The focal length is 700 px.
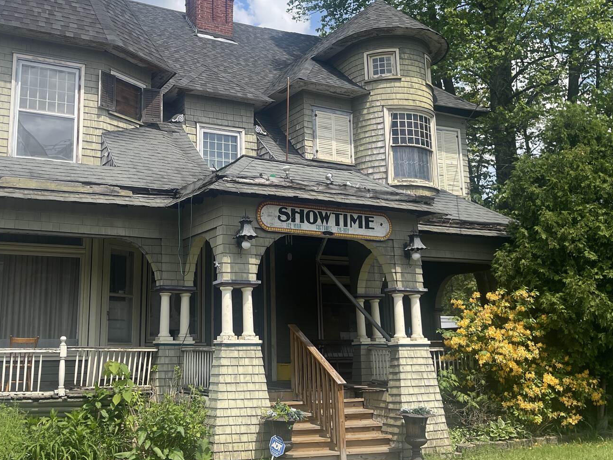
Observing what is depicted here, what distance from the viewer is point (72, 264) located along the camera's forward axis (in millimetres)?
12464

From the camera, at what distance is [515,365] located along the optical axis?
12932 millimetres

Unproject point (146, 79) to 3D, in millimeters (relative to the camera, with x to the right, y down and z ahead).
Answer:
(-3391, -3189, 14460)

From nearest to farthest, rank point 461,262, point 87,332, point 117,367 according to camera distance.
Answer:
1. point 117,367
2. point 87,332
3. point 461,262

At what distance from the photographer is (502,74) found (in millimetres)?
24449

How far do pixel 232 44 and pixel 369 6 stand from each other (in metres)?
3.94

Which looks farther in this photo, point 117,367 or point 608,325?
point 608,325

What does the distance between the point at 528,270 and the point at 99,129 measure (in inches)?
348

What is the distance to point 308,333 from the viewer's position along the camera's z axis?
14993 millimetres

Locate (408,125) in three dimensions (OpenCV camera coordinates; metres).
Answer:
(2.47, -2.54, 17.08)

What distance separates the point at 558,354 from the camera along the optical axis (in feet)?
44.7

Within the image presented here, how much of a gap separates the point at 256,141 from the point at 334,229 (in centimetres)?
555

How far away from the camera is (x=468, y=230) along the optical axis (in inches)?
595

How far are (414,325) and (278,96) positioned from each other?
7.39m

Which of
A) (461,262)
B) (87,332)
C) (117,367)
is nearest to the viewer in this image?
(117,367)

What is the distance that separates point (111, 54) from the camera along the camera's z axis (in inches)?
524

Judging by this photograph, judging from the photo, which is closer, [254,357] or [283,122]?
[254,357]

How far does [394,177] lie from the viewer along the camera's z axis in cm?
1680

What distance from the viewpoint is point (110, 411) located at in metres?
9.54

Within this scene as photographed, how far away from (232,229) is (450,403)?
5.60m

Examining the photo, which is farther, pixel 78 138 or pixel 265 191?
pixel 78 138

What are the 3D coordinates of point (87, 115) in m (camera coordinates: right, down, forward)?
(-4.16, -2.17, 12.86)

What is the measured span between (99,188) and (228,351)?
3291 millimetres
